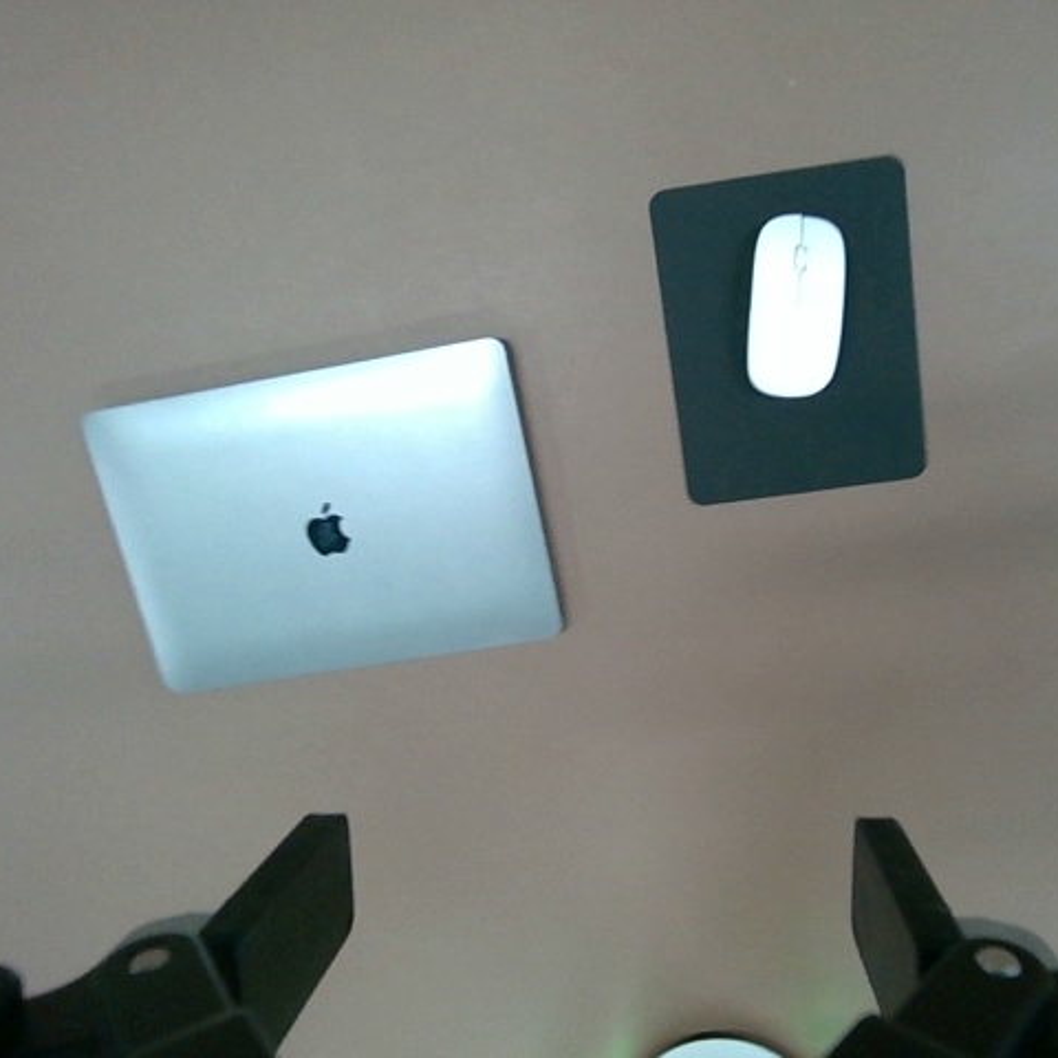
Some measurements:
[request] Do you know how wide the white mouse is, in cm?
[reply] Looks like 6.0cm.
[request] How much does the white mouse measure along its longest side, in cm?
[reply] Roughly 11.5cm at its longest.
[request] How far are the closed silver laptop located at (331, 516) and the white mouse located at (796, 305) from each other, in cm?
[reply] ~34.9cm
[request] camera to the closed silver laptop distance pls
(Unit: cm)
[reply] Around 59.9cm.
